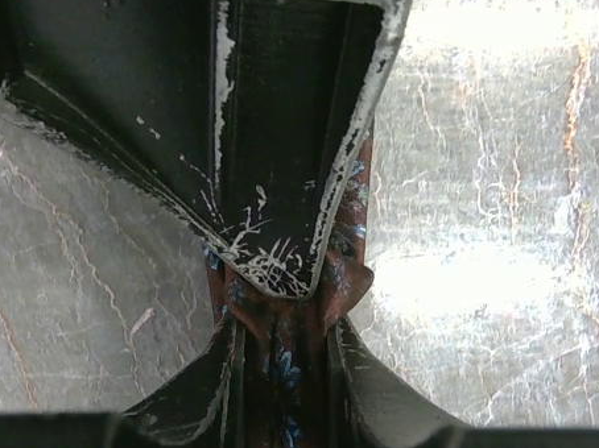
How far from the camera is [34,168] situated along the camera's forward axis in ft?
0.48

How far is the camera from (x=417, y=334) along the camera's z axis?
156mm

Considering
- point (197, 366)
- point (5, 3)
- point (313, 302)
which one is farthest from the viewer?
point (313, 302)

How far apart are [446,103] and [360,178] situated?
31 millimetres

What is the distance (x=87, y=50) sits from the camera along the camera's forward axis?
0.271 feet

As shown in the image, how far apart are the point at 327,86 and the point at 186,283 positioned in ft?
0.28

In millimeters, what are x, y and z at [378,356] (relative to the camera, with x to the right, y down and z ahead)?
(24, 41, 157)

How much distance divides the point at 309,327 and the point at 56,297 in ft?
0.27

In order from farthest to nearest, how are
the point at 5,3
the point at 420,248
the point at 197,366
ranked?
1. the point at 420,248
2. the point at 197,366
3. the point at 5,3

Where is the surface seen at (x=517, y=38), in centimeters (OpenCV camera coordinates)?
(5.8, -4.9, 14.0)

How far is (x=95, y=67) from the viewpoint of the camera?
0.09 m

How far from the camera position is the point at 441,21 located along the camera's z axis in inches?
5.48

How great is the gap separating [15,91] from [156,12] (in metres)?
0.03

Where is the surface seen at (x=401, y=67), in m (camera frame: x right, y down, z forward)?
(0.027, -0.042, 0.142)

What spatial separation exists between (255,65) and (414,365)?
0.11 m

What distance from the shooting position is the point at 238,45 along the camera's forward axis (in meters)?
0.08

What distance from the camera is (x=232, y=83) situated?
0.09 meters

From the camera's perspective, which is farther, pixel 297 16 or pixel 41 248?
pixel 41 248

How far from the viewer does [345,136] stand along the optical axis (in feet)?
0.30

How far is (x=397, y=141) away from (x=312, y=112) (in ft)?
0.19

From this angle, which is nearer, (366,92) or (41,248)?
(366,92)

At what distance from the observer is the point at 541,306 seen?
0.15m

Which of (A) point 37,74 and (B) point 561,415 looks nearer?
(A) point 37,74
